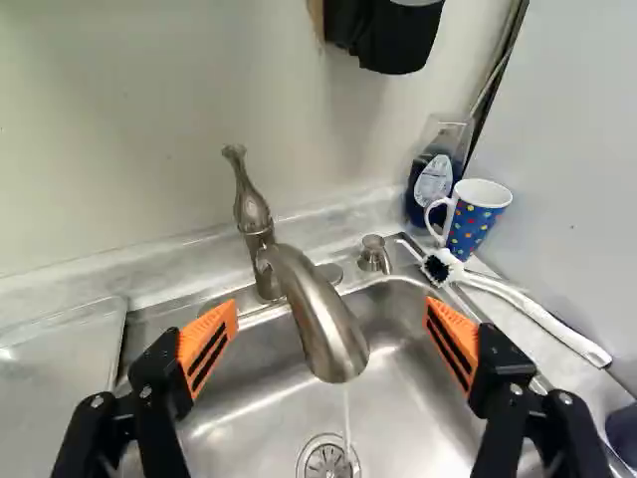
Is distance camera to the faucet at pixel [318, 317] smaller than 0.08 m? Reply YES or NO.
NO
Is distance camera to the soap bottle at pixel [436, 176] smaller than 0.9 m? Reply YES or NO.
YES
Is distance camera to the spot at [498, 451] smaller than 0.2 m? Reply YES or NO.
YES
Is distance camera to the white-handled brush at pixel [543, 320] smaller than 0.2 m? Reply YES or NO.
NO
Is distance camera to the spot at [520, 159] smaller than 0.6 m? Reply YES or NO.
YES
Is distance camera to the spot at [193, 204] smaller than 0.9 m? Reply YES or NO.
YES
